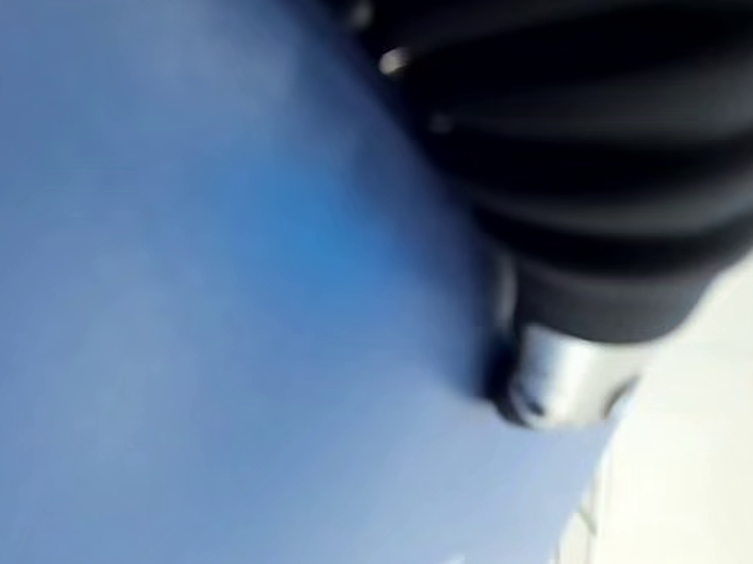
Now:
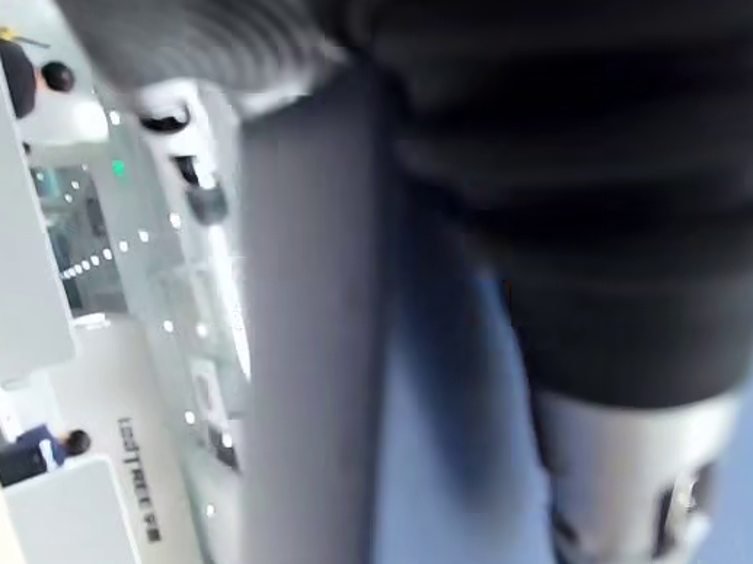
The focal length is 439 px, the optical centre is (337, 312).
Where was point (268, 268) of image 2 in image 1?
moved
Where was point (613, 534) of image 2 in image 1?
moved
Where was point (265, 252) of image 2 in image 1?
moved
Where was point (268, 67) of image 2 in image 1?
moved
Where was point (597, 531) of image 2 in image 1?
moved
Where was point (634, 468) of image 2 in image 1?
moved
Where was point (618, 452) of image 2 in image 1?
moved
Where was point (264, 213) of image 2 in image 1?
moved
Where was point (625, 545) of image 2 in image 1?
moved
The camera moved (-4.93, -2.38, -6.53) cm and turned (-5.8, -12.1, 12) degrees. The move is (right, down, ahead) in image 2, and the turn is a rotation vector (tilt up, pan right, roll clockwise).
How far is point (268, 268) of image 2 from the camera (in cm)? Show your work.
Same point in image 1: it moved, so can't triangulate
Estimated depth ≈ 7.9 cm
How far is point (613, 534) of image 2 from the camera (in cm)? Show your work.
Same point in image 1: it moved, so can't triangulate
Estimated depth ≈ 7.1 cm
